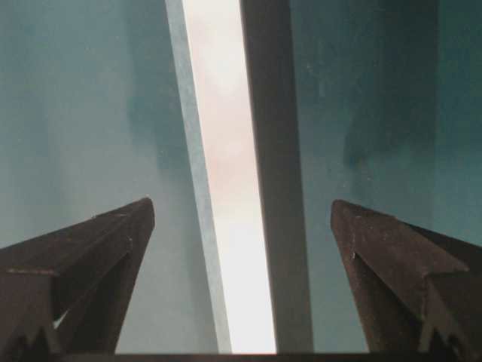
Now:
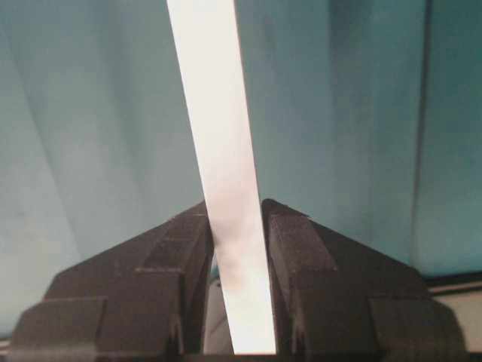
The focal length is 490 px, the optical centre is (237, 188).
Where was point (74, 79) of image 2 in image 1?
out of view
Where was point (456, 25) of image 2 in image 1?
out of view
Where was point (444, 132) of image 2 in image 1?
out of view
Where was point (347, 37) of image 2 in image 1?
out of view
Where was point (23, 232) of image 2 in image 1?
out of view
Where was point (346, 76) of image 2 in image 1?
out of view
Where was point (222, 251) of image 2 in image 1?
moved
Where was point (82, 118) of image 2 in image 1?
out of view
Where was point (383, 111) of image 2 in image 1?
out of view
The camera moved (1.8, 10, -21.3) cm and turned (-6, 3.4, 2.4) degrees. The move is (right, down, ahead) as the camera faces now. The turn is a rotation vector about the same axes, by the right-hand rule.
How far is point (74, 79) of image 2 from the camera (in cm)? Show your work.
In image 1: out of view, so can't triangulate
Estimated depth ~ 39.6 cm
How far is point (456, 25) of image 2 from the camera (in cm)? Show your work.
In image 1: out of view, so can't triangulate
Estimated depth ~ 36.5 cm
